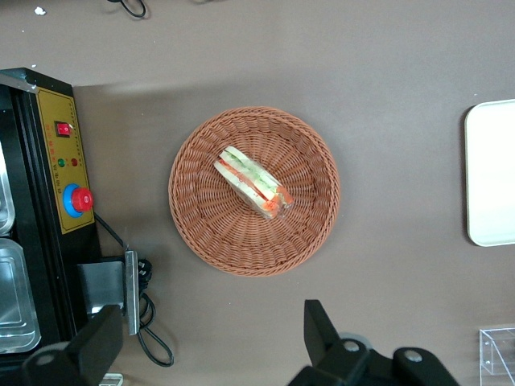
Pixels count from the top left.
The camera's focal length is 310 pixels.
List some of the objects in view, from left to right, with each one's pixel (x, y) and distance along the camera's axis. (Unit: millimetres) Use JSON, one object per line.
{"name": "clear plastic container", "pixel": [6, 207], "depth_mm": 467}
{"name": "clear plastic container", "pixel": [19, 329], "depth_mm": 505}
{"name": "round wicker basket", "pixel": [209, 216], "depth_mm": 585}
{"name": "wrapped sandwich", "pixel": [254, 184], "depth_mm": 477}
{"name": "white tray", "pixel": [489, 126], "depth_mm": 562}

